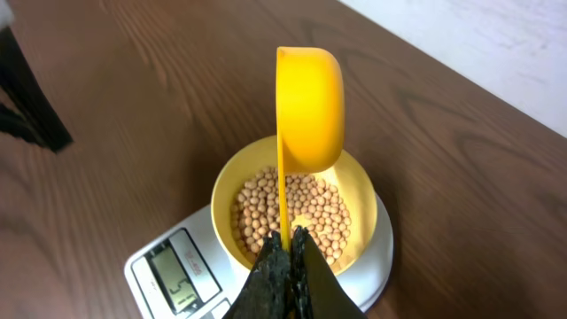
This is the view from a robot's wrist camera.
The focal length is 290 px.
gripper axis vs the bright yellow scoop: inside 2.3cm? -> No.
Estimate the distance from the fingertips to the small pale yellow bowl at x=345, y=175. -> 14.5cm.
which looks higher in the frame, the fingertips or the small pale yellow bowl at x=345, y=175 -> The small pale yellow bowl at x=345, y=175.
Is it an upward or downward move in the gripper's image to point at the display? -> Down.
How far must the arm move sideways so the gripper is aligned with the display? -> Left: 8.5cm.
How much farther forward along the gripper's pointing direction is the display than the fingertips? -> 9.8cm.
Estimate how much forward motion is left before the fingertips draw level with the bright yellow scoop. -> 4.6cm.
